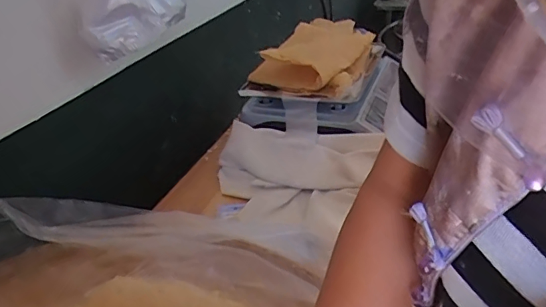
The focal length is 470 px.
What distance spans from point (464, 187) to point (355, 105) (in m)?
0.632

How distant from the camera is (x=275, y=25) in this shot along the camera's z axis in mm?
1479

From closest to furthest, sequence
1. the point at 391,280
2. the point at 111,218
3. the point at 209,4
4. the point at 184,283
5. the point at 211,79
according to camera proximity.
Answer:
the point at 391,280 < the point at 184,283 < the point at 111,218 < the point at 209,4 < the point at 211,79

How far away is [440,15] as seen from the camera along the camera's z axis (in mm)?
264

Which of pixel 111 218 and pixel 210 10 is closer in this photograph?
pixel 111 218

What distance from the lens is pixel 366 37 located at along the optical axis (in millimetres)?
1026

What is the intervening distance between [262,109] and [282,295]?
452 millimetres

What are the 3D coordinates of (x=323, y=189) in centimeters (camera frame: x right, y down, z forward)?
(8.3, 6.0, 77.6)

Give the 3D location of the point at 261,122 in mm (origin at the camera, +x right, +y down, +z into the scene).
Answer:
(-22, -59, 902)

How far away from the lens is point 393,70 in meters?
1.037

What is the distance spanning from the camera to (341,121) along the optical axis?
863 mm

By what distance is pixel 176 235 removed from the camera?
61.8 cm

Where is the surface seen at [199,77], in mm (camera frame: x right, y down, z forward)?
(-180, -186, 1155)

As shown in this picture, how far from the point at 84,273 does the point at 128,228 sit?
0.253ft

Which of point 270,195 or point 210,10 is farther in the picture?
point 210,10

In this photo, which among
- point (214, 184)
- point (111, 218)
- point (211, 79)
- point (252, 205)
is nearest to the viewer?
point (111, 218)

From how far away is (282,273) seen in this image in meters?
0.551

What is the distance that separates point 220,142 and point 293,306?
0.505 m

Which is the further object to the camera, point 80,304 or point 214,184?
point 214,184

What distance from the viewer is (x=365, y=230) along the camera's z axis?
0.391m

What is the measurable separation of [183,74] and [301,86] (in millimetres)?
346

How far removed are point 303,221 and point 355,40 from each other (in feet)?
1.625

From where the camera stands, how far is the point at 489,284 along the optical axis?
0.259m
